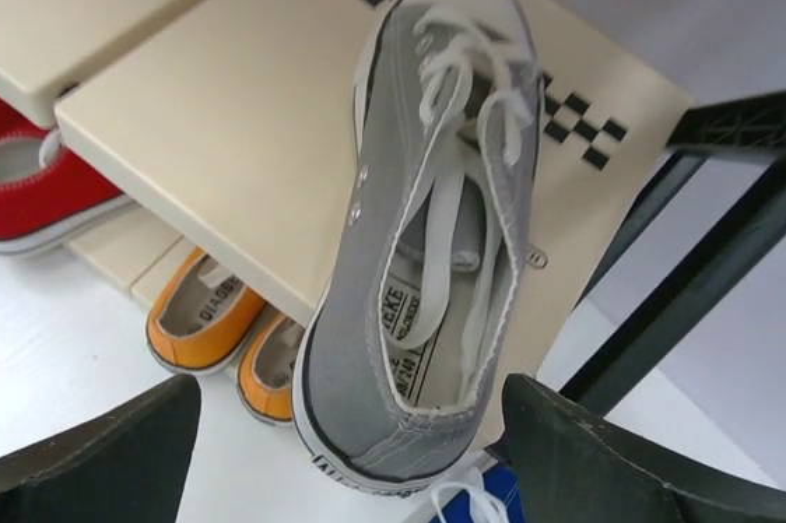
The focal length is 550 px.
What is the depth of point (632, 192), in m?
0.276
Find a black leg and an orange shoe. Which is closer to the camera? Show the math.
Black leg: pixel (775, 202), depth ≈ 17.9 cm
Orange shoe: pixel (269, 362), depth ≈ 34.7 cm
Depths: 17.9 < 34.7
Closer to the camera: black leg
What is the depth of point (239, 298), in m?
0.360
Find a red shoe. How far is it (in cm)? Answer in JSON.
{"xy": [20, 192], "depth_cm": 35.7}
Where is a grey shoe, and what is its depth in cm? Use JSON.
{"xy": [421, 383], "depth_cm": 20.6}
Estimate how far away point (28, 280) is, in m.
0.422
